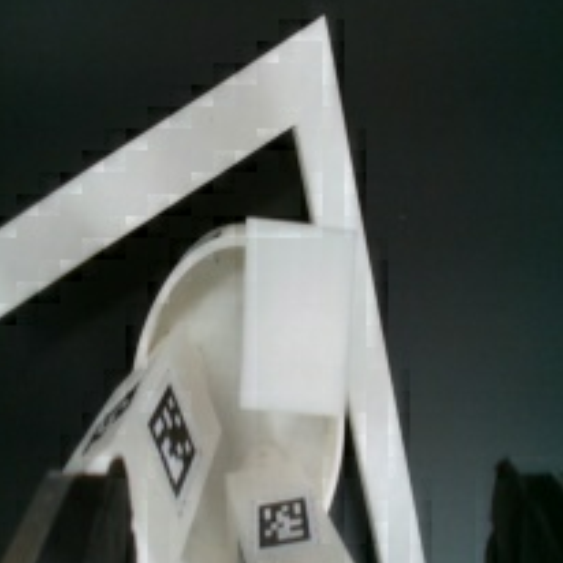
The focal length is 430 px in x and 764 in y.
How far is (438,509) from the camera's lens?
0.250 meters

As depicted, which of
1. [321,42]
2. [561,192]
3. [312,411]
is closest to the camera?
[312,411]

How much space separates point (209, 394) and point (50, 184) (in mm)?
99

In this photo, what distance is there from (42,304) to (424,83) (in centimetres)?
20.8

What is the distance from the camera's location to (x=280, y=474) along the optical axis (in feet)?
0.650

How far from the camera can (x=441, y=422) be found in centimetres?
24.4

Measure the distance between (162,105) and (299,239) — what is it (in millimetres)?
116

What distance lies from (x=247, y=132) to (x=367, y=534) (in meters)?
0.148

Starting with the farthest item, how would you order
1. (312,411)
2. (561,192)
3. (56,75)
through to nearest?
(561,192) → (56,75) → (312,411)

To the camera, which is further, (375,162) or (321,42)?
(375,162)

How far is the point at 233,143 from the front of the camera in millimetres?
192

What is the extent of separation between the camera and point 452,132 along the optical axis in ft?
0.747

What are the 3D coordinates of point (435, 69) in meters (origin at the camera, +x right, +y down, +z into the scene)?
(0.080, -0.062, 0.224)

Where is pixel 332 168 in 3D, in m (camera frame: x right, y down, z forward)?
(0.023, -0.029, 0.195)

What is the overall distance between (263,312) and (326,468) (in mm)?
90

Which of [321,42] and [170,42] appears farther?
[170,42]

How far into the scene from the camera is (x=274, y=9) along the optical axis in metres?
0.215

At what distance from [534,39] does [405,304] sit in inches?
4.00

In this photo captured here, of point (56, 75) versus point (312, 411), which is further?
point (56, 75)

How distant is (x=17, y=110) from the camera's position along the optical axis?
0.214 m

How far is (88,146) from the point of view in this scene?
21.7 centimetres

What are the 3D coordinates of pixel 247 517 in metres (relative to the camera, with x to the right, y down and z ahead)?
(-0.014, 0.054, 0.175)

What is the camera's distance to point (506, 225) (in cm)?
23.4
